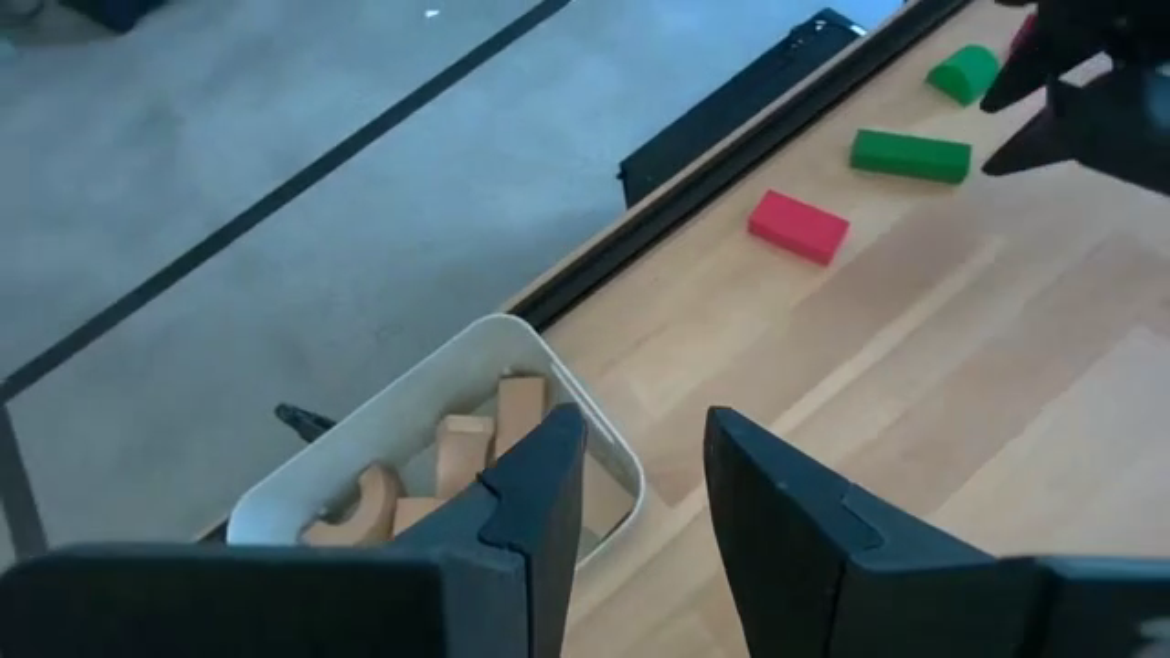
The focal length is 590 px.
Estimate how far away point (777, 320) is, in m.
0.392
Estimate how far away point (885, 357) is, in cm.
37.2
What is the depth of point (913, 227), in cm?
40.3
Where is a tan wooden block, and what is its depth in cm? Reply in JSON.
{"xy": [465, 430], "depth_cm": 36.3}
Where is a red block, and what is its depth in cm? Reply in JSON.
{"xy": [794, 225], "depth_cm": 40.3}
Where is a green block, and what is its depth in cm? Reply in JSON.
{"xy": [911, 156], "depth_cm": 41.0}
